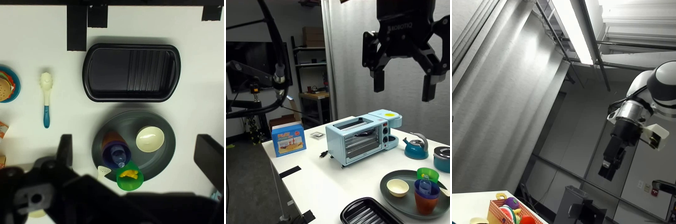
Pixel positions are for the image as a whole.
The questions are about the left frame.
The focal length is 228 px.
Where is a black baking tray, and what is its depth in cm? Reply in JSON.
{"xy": [108, 69], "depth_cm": 60.7}
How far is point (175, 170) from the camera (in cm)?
76.1
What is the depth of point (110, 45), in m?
0.564
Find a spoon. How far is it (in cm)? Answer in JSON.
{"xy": [46, 93], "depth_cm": 61.6}
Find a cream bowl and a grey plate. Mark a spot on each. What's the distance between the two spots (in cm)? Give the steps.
Cream bowl: at (149, 139), depth: about 65.7 cm
Grey plate: at (157, 161), depth: about 71.6 cm
Offset in the image plane: about 8.7 cm
Depth offset = 71.6 - 65.7 = 5.9 cm
Distance = sqrt(offset in the image plane^2 + depth offset^2) = sqrt(8.7^2 + 5.9^2) = 10.5 cm
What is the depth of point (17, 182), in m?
0.101
